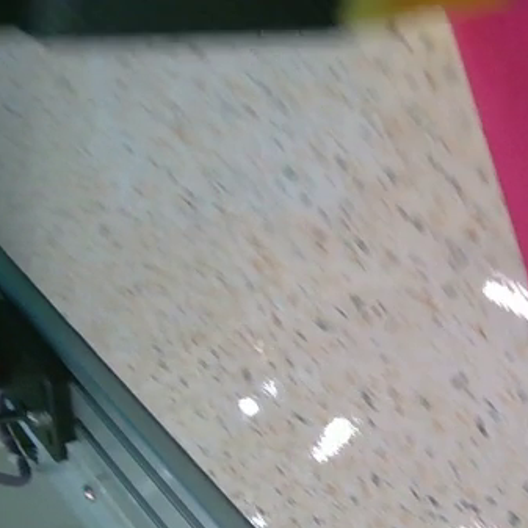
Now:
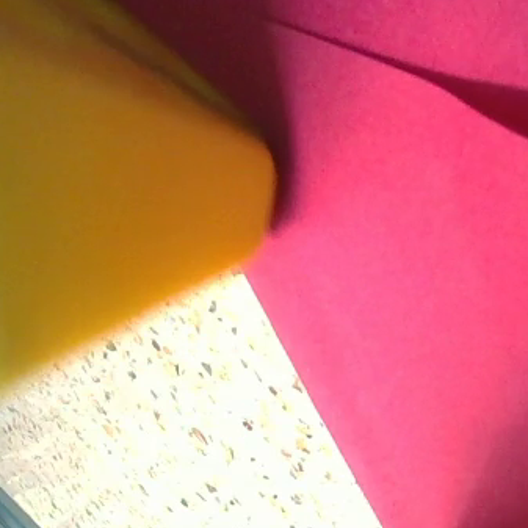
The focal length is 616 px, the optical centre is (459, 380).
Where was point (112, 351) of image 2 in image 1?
[287, 175]
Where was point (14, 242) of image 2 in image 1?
out of view
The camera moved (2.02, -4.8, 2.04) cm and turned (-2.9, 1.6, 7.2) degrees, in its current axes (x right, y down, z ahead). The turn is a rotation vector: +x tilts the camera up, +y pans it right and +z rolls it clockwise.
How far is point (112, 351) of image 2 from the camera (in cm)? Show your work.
Match in image 1: (287, 175)
Lens distortion: small
Corrected for the turn = (287, 175) rotated by (2.9, -1.6, -7.2) degrees = (238, 163)
Shift in y = 163 - 351 = -188 px
Pixels from centre = 163 - 380 = -217 px
Depth = (focal length · move down - pixels from centre · move ahead) / shift = (616 · (-4.8) - (-217) · 2.04) / (-188) = (-2956.8 - (-442.68)) / (-188) = -2514.12 / (-188) = 13.4 cm
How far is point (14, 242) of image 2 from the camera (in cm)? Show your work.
Match in image 1: out of view, so can't triangulate
Depth ≈ 5.0 cm
